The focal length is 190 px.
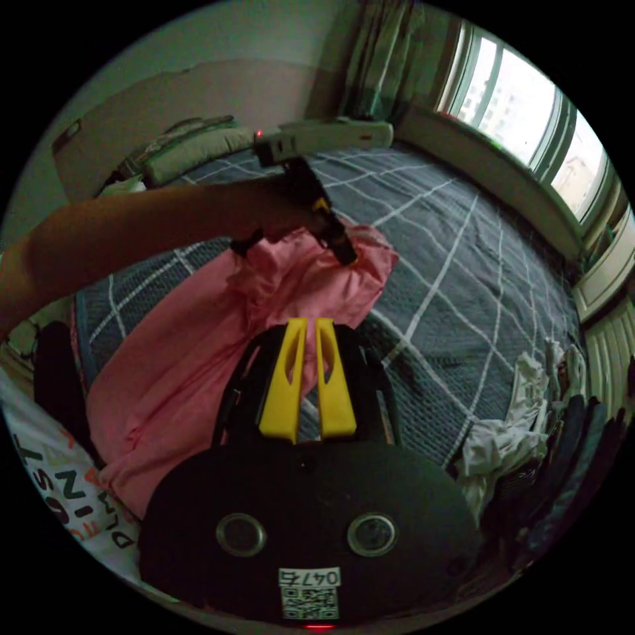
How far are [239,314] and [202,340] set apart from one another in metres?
0.064

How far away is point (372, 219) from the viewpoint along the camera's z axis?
40.0 centimetres

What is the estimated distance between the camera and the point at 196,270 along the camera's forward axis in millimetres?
281

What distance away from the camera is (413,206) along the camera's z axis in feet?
1.569

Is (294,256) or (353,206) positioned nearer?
(294,256)

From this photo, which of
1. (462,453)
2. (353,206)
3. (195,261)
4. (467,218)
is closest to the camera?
(462,453)

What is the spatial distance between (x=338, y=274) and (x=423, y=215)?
1.401 feet

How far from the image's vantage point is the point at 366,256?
0.306 m

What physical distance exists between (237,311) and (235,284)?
0.039m

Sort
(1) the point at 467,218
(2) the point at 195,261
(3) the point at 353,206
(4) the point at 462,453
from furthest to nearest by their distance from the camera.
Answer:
(1) the point at 467,218 > (3) the point at 353,206 > (2) the point at 195,261 > (4) the point at 462,453

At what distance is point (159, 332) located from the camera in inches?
8.66

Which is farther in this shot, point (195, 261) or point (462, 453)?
point (195, 261)

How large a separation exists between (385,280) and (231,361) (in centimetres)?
27.2

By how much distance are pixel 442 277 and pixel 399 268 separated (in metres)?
0.119

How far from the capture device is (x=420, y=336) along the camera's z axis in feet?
0.919

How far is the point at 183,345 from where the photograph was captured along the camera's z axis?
220 millimetres

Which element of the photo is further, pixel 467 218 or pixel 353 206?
pixel 467 218

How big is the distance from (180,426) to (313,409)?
18.0 cm

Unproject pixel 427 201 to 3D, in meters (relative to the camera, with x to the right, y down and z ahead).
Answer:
(0.399, -0.438, 0.521)

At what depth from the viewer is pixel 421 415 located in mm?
230

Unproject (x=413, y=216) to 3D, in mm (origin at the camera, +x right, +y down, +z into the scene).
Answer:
(278, -305, 445)

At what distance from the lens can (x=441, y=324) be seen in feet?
0.988

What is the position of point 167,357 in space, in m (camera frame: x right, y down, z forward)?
(-0.212, 0.050, 0.208)
